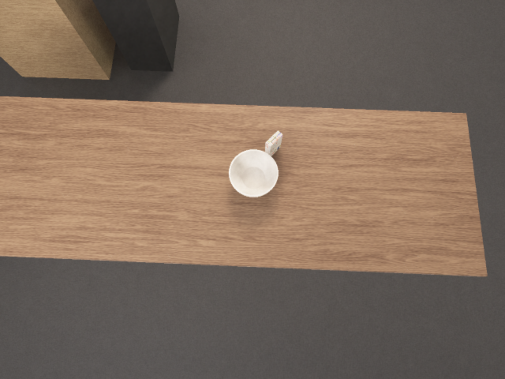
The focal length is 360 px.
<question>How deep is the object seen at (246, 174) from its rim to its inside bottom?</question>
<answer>55 mm</answer>
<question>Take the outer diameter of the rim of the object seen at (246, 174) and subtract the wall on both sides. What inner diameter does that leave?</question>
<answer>146 mm</answer>
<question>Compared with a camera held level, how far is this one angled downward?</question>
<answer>74 deg</answer>
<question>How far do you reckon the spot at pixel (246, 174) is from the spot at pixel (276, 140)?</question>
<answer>154 mm</answer>
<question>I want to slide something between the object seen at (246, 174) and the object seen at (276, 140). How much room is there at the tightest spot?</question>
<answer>8 mm</answer>
